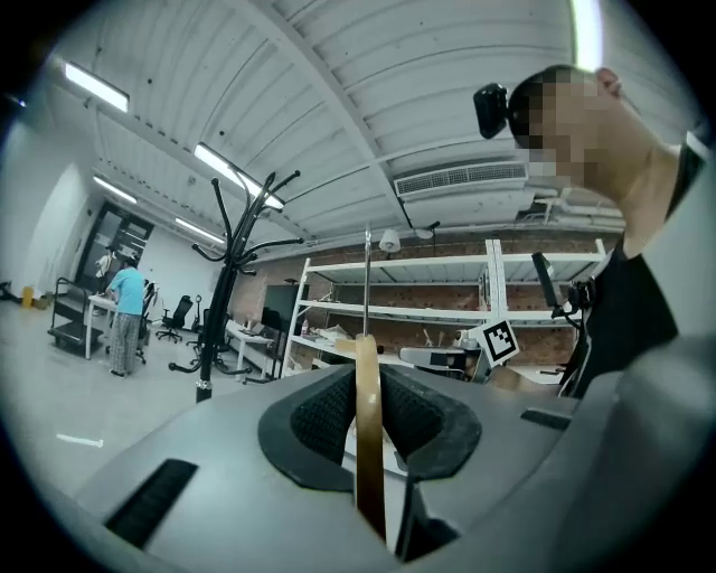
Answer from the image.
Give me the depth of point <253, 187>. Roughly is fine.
1.6 metres
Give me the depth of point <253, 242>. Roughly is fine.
4.0 metres
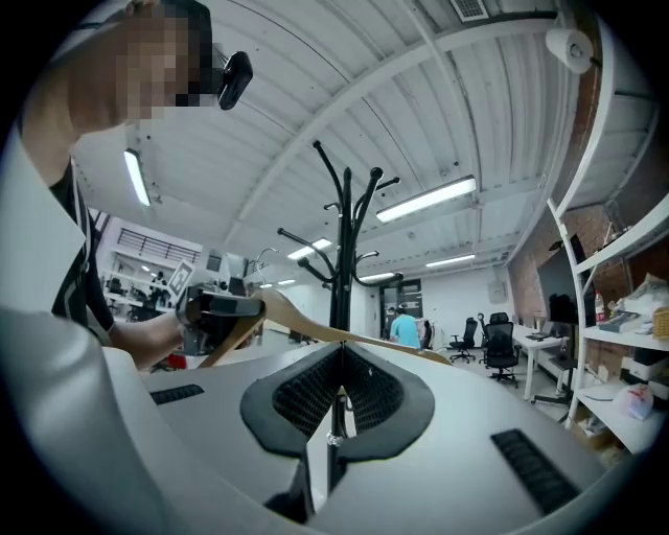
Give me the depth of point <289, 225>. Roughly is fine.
2.9 metres
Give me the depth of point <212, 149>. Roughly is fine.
1.3 metres
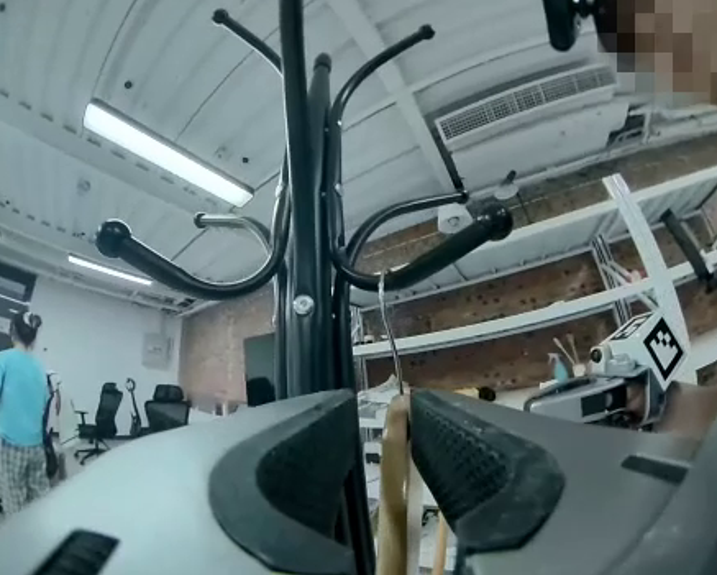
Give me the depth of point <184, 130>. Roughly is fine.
1.4 metres
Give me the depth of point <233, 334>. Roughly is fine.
3.4 metres
